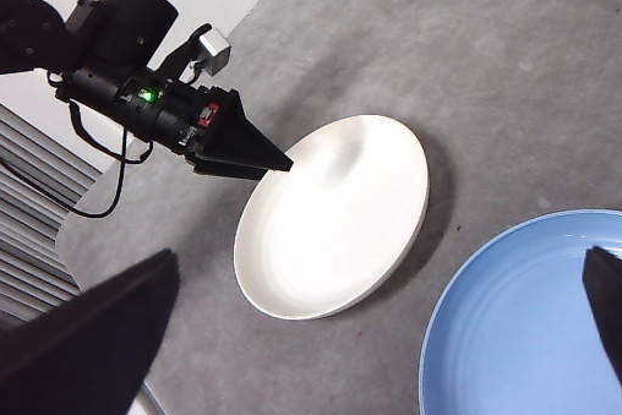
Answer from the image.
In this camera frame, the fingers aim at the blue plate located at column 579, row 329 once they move down.
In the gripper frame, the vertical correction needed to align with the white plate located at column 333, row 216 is 17.7 cm down.
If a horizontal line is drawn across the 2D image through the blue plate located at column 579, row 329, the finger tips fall above it.
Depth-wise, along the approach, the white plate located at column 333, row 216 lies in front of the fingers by 33.2 cm.
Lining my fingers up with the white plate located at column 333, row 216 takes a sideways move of 4.3 cm left.
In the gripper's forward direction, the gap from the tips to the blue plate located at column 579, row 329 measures 16.8 cm.
